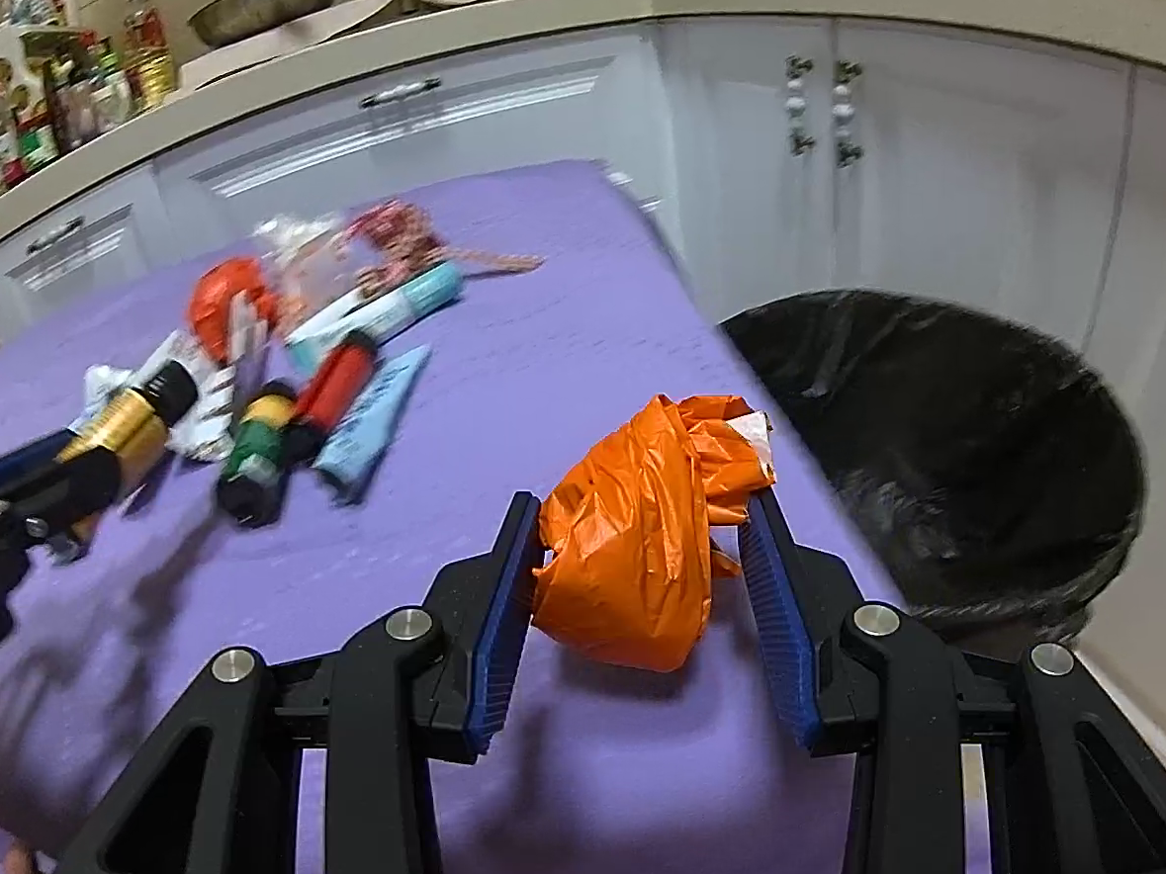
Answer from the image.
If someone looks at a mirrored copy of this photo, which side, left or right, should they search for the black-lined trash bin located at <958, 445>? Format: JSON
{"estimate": "left"}

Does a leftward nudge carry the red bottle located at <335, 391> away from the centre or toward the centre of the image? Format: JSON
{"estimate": "away from the centre"}

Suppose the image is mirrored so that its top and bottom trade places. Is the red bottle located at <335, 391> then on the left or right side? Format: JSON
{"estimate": "left"}

